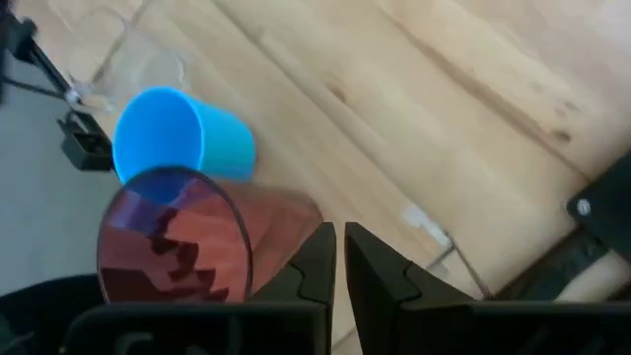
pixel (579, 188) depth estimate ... 10.5 inches
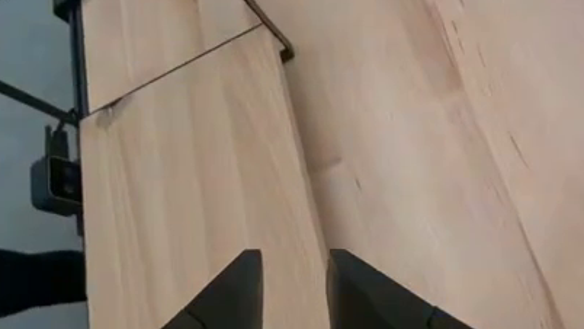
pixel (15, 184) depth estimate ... 74.1 inches
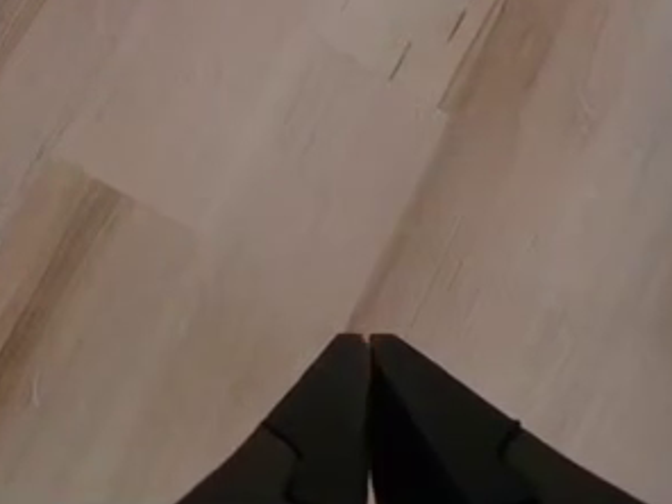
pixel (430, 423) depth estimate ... 3.0 inches
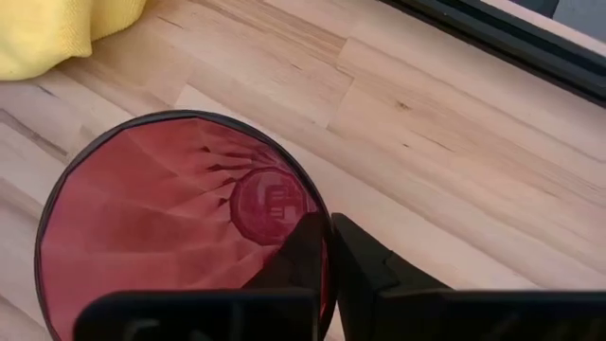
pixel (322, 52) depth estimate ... 10.2 inches
